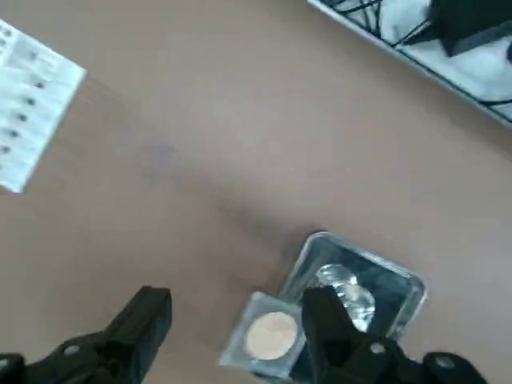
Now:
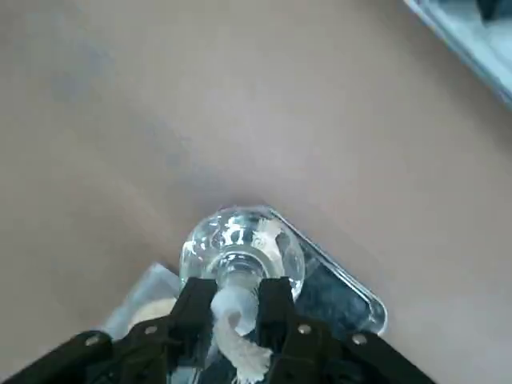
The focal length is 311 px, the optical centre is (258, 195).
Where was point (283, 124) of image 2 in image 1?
[317, 164]
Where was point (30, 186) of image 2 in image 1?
[139, 258]
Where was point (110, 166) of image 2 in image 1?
[195, 228]
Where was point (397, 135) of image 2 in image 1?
[403, 151]
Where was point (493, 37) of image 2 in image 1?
[457, 61]
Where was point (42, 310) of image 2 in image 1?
[173, 344]
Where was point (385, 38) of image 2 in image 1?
[377, 81]
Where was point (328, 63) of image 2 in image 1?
[340, 111]
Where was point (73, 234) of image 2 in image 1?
[181, 284]
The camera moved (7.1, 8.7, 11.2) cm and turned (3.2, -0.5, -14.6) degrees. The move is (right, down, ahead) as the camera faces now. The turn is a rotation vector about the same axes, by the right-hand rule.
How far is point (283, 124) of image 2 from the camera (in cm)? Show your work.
In image 1: (317, 164)
Lens distortion: small
Without the rotation = (317, 164) rotated by (-3.2, 0.5, 14.6) degrees = (323, 197)
Shift in y = 197 - 124 = 73 px
Pixels from centre = 197 - 195 = 2 px
Depth = (focal length × move down - pixels from centre × move ahead) / shift = (311 × 8.7 - 2 × 11.2) / 73 = (2705.7 - 22.4) / 73 = 2683.3 / 73 = 36.8 cm
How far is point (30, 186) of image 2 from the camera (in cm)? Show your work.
In image 1: (139, 258)
Lens distortion: small
Without the rotation = (139, 258) rotated by (-3.2, 0.5, 14.6) degrees = (127, 244)
Shift in x = 127 - 30 = 97 px
Pixels from centre = 127 - 258 = -131 px
Depth = (focal length × move right - pixels from centre × move ahead) / shift = (311 × 7.1 - (-131) × 11.2) / 97 = (2208.1 - (-1467.2)) / 97 = 3675.3 / 97 = 37.9 cm
